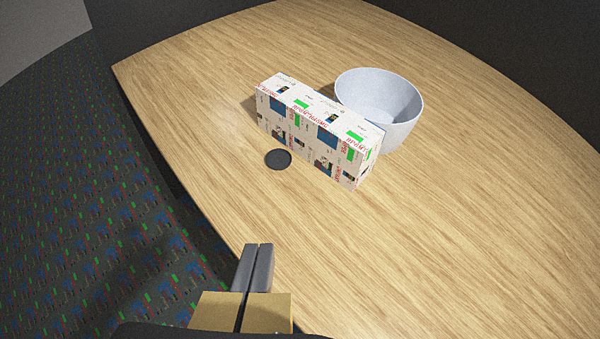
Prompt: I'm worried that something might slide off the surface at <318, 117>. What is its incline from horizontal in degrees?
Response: approx. 0 degrees

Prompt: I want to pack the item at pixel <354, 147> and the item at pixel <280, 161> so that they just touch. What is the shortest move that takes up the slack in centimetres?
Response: approx. 1.2 centimeters

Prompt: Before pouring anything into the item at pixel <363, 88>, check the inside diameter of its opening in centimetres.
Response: approx. 18.7 centimeters

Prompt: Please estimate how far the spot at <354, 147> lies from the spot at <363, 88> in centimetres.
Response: approx. 26.8 centimeters

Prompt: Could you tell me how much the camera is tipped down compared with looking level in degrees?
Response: approx. 53 degrees

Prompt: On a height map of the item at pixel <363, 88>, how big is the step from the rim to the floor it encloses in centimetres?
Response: approx. 10.5 centimeters

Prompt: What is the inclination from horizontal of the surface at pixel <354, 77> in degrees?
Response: approx. 86 degrees

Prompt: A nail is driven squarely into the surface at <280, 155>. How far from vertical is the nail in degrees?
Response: approx. 1 degree

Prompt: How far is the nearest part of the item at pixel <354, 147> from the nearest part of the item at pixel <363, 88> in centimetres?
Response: approx. 0.4 centimeters

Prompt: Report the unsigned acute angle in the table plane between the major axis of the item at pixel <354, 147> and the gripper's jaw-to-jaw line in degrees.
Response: approx. 43 degrees

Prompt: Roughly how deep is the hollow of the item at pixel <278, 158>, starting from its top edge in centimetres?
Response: approx. 0.7 centimeters

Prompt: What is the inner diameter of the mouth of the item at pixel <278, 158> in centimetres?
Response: approx. 5.2 centimeters

